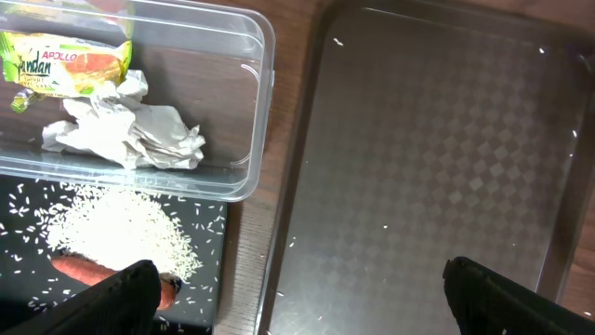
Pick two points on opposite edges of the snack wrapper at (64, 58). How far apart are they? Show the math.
Actual size: about 5.5 cm
Edges: (61, 97), (66, 38)
Apparent size = sqrt((66 - 61)^2 + (97 - 38)^2) = 59 px
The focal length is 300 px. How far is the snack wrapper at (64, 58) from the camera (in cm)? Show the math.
Depth = focal length * actual size / apparent size = 300 * 5.5 / 59 = 28.0 cm
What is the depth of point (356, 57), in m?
0.300
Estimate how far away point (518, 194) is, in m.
0.312
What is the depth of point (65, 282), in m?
0.315
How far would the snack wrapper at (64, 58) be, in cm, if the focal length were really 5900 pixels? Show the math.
Depth = focal length * actual size / apparent size = 5900 * 5.5 / 59 = 550.0 cm
